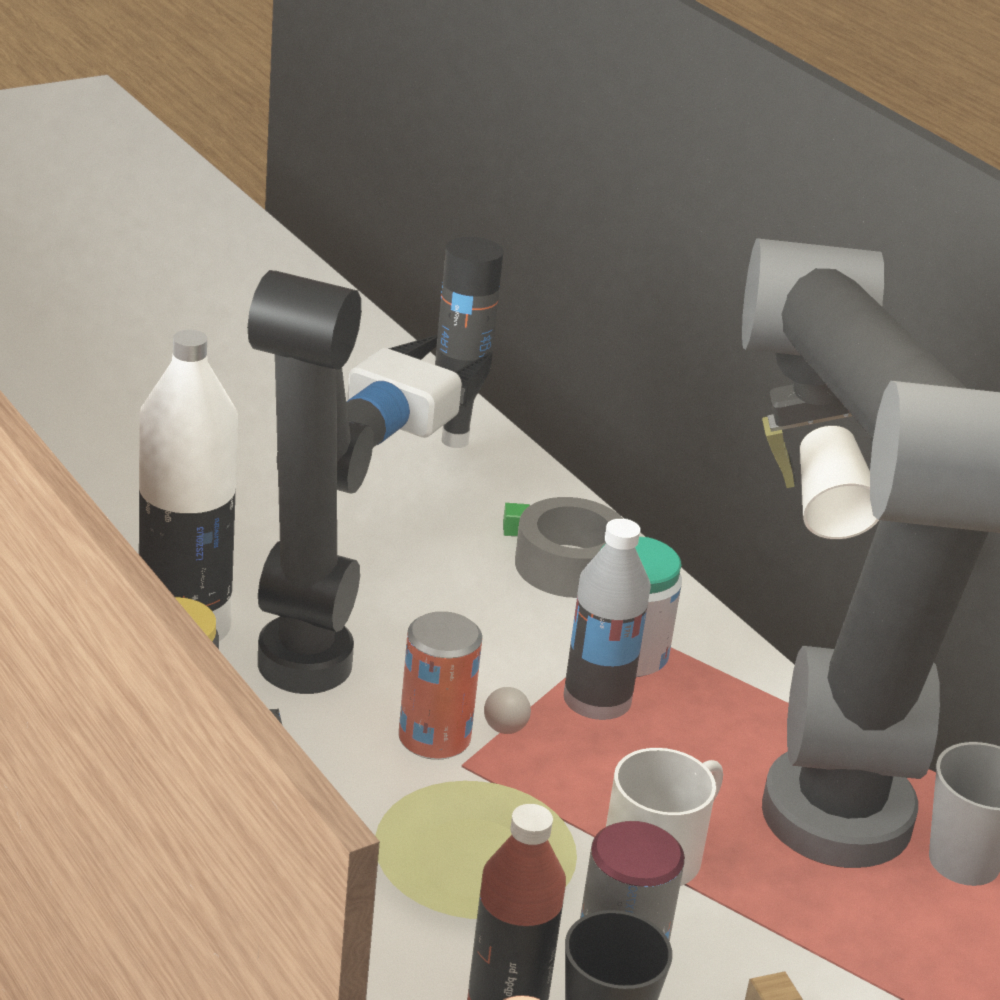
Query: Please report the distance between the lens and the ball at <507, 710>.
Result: Roughly 6.3 ft from the viewpoint.
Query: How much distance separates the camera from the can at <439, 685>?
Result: The can at <439, 685> sits about 6.1 ft away.
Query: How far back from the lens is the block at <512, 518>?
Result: About 7.2 ft from the camera.
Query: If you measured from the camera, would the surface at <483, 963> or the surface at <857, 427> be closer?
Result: The surface at <483, 963>, it seems.
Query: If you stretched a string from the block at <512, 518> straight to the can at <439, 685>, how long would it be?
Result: 1.3 ft
